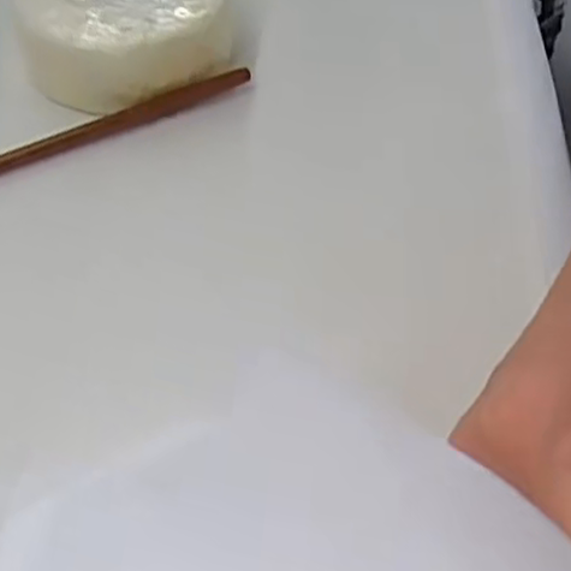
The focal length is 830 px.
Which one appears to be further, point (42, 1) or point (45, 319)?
point (42, 1)

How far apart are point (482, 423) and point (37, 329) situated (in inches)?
6.98

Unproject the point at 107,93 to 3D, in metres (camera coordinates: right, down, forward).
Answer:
(-0.077, -0.083, 0.352)

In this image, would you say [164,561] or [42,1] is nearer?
[164,561]

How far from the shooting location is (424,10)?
17.96 inches

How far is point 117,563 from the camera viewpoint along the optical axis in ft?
0.69

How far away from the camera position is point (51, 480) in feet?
0.78

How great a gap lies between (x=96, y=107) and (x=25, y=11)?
0.05m

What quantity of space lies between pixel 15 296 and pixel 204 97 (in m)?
0.13

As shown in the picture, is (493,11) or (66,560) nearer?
(66,560)

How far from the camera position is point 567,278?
0.23 m

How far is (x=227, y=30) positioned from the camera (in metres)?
0.37

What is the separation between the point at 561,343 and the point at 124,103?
0.744 ft

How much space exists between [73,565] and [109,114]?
0.21 m

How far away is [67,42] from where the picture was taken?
0.34 metres

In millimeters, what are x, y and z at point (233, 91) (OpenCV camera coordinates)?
(-23, -88, 373)

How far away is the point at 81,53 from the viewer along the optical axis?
0.34m

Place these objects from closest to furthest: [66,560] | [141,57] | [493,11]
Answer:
[66,560] < [141,57] < [493,11]

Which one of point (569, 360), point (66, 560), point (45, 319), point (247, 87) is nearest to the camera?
point (569, 360)

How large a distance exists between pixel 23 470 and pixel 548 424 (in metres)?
0.15

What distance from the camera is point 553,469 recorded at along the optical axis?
18.0 centimetres

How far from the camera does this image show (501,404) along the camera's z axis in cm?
19.2

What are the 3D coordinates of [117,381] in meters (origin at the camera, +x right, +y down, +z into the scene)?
(-0.058, 0.033, 0.281)
